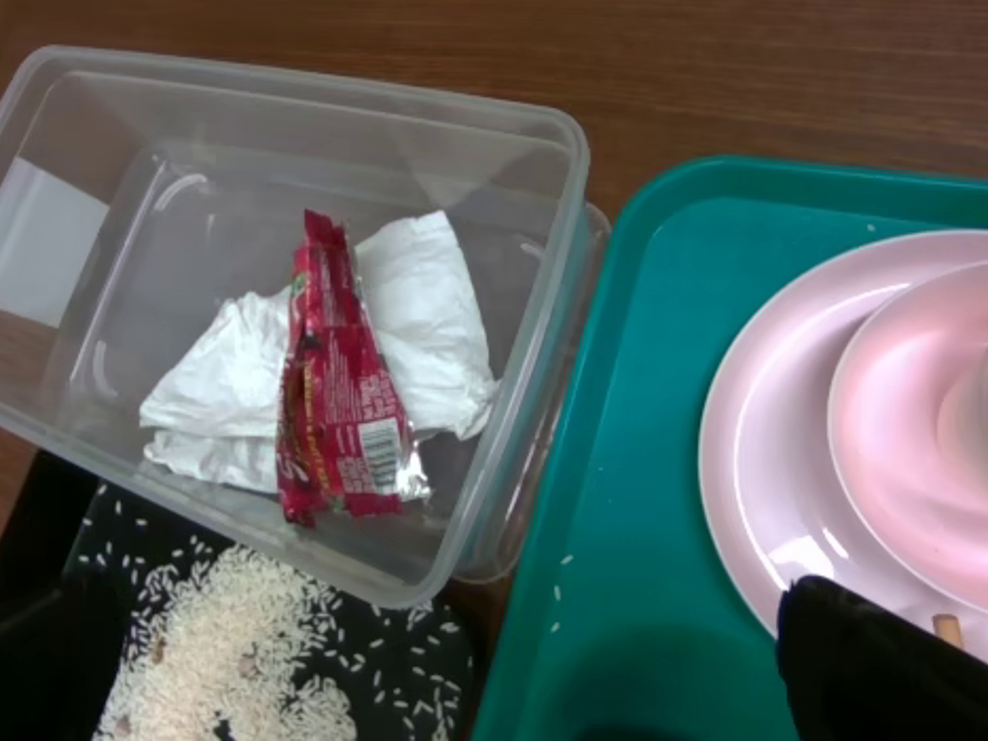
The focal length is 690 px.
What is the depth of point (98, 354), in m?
0.425
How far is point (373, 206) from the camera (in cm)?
38.7
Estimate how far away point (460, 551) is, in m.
0.223
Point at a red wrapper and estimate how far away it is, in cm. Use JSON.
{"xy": [348, 437], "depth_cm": 29.6}
